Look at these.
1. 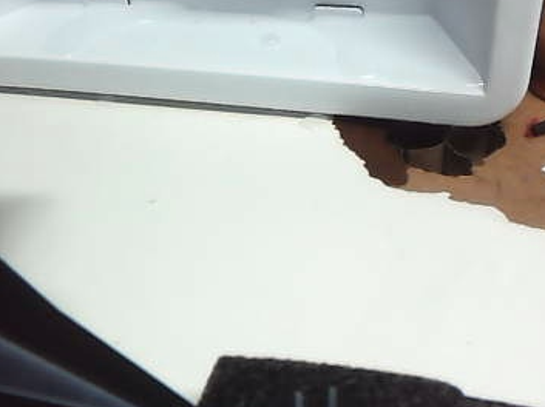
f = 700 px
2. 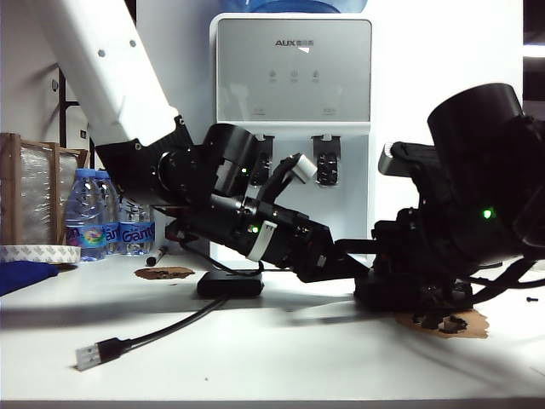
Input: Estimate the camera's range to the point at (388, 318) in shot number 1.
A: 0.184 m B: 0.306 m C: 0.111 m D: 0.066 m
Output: A: 0.184 m
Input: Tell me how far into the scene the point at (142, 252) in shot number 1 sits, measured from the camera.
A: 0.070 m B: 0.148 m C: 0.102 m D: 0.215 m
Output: D: 0.215 m
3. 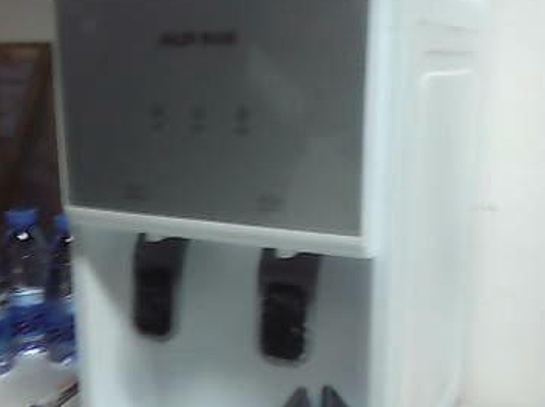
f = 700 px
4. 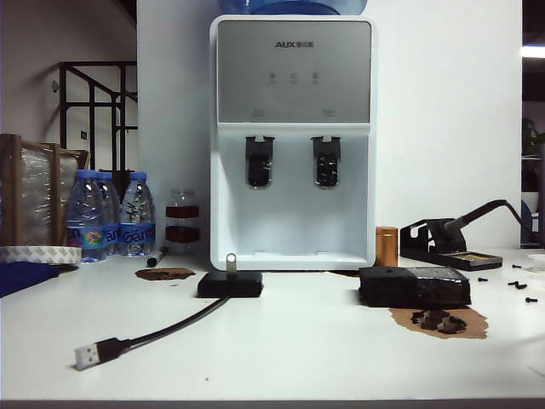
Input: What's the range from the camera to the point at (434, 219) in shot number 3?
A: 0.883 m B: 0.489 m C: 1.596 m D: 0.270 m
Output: B: 0.489 m
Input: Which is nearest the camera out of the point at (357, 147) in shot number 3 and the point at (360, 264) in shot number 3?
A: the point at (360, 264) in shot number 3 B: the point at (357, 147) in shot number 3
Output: B: the point at (357, 147) in shot number 3
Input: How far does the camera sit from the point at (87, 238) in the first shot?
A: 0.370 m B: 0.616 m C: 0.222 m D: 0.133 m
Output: C: 0.222 m
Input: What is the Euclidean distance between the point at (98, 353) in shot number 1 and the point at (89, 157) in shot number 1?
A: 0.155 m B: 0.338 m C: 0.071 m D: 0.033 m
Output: A: 0.155 m
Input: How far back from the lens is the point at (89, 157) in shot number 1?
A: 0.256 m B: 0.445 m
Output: A: 0.256 m
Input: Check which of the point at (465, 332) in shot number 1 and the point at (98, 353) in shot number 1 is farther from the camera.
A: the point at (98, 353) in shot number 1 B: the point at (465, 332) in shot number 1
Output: B: the point at (465, 332) in shot number 1
